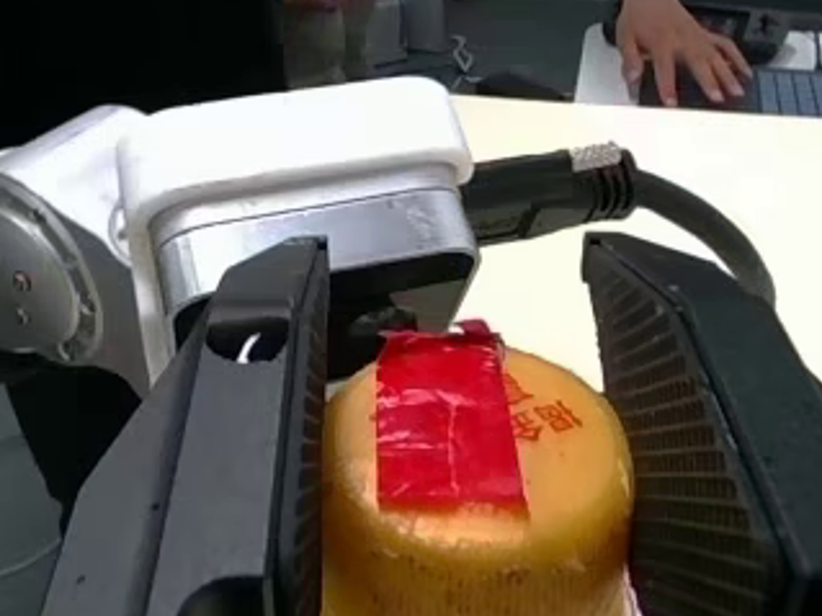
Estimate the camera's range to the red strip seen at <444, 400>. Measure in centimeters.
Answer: The depth is 9.2 cm.
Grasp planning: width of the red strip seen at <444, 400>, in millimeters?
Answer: Best guess: 12 mm.
